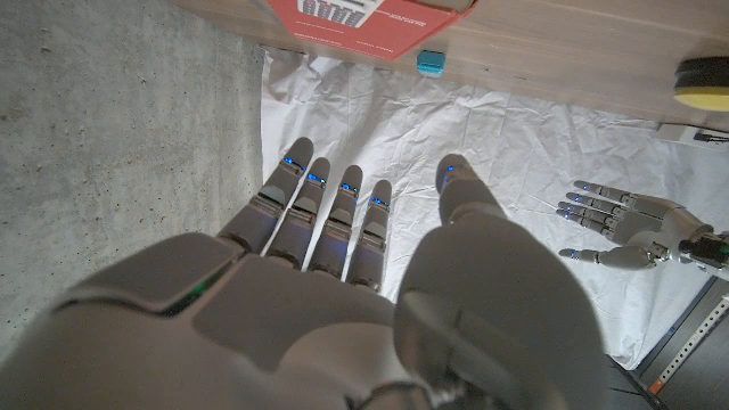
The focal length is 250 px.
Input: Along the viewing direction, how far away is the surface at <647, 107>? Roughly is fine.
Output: 24in
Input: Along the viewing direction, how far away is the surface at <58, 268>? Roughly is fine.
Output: 15in
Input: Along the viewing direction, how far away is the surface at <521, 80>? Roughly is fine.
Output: 22in
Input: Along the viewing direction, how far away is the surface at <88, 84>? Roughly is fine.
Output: 15in
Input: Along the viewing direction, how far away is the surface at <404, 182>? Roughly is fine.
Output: 36in
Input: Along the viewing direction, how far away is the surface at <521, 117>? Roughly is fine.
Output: 32in
